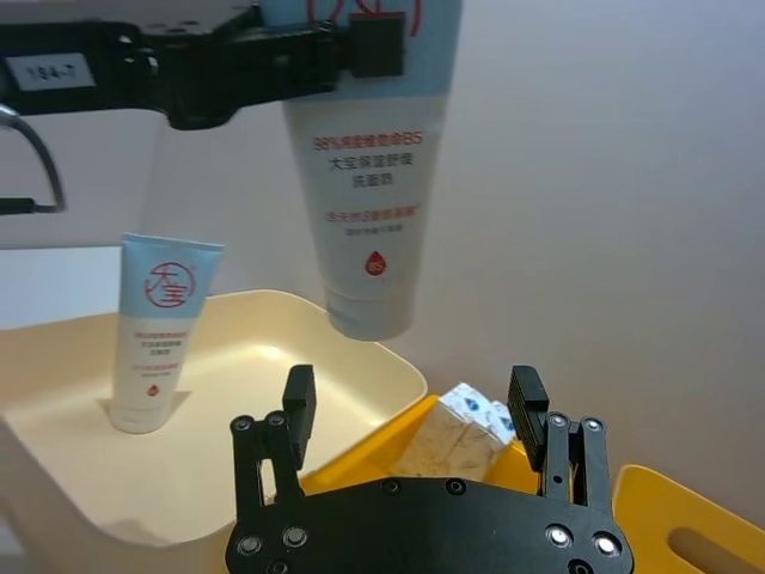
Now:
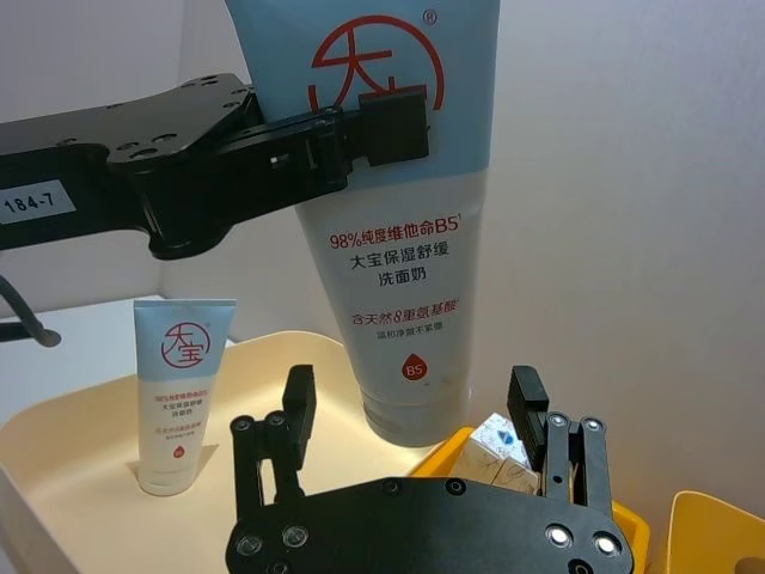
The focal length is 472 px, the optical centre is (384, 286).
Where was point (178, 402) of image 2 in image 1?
[157, 341]
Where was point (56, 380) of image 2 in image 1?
[28, 316]
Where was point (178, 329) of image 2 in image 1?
[164, 268]
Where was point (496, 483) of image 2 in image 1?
[459, 446]
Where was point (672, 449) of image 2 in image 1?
[624, 426]
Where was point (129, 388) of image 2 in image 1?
[109, 323]
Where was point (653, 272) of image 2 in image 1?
[625, 259]
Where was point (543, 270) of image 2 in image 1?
[523, 250]
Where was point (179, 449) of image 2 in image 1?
[154, 387]
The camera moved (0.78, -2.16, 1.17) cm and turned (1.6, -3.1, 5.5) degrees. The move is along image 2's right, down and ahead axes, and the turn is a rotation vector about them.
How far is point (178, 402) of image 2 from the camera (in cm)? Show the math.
Same point in image 1: (157, 341)
Lens distortion: small
With the camera's turn undone = (157, 341) rotated by (-1.6, 3.1, -5.5) degrees = (194, 373)
Shift in y = 373 − 402 = -29 px
Pixels from centre = 373 − 286 = 87 px
Depth = (focal length × move down − pixels from centre × move ahead) ÷ shift = (472 × (-2.16) − 87 × 1.17) ÷ (-29) = (-1019.52 − 101.79) ÷ (-29) = -1121.31 ÷ (-29) = 38.7 cm
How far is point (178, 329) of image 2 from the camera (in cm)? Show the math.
Same point in image 1: (164, 268)
Lens distortion: small
With the camera's turn undone = (164, 268) rotated by (-1.6, 3.1, -5.5) degrees = (194, 301)
Shift in y = 301 − 329 = -28 px
Pixels from centre = 301 − 286 = 15 px
Depth = (focal length × move down − pixels from centre × move ahead) ÷ shift = (472 × (-2.16) − 15 × 1.17) ÷ (-28) = (-1019.52 − 17.55) ÷ (-28) = -1037.07 ÷ (-28) = 37.0 cm
